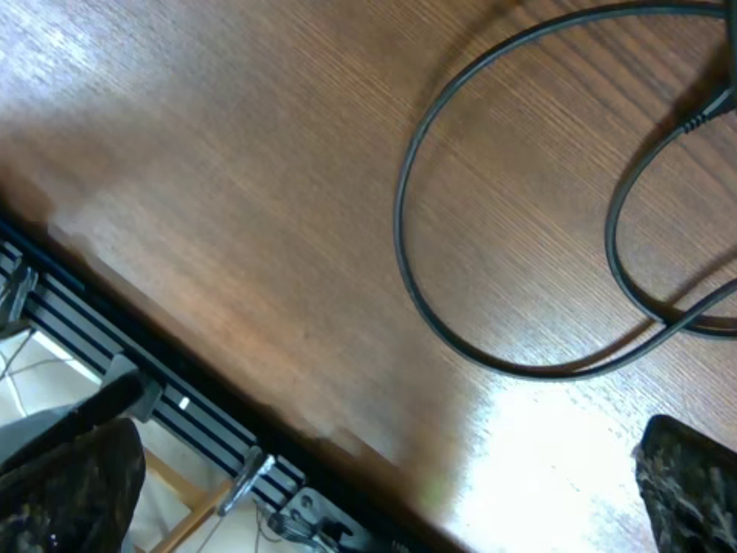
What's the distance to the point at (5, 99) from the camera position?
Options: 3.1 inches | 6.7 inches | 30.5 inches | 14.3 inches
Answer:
14.3 inches
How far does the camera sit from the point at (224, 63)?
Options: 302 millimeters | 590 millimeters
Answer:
302 millimeters
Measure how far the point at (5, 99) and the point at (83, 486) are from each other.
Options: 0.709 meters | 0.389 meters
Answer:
0.389 meters
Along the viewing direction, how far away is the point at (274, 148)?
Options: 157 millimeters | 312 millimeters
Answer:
312 millimeters
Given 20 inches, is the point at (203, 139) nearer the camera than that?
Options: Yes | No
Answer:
Yes
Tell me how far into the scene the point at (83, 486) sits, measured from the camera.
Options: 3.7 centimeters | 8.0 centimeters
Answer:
8.0 centimeters
